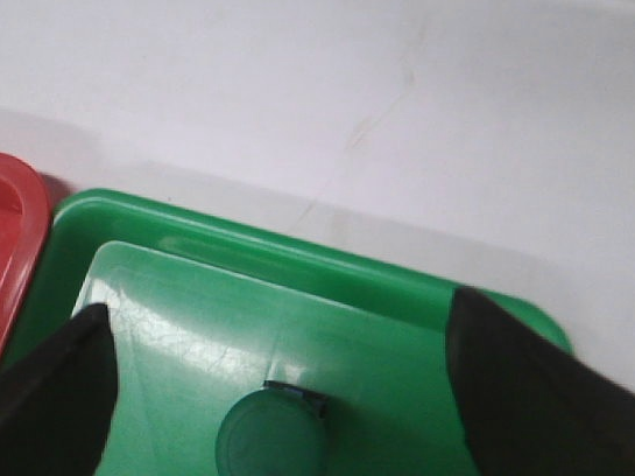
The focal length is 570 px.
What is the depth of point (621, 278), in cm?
26.9
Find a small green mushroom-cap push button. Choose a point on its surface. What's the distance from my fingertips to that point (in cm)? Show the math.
Where the fingertips would meet: pixel (289, 340), depth ≈ 11.7 cm
Small green mushroom-cap push button: pixel (272, 432), depth ≈ 19.2 cm
Ahead = object depth - fingertip depth = 19.2 - 11.7 = 7.5 cm
Right of the fingertips ≈ -0.4 cm
Down from the fingertips ≈ 5.1 cm
Distance = sqrt(ahead^2 + right^2 + down^2) = sqrt(7.5^2 + (-0.4)^2 + 5.1^2) = 9.1 cm
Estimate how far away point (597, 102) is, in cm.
29.5
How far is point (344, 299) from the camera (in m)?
0.273
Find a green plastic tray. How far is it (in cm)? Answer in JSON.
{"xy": [223, 306], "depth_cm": 28.3}
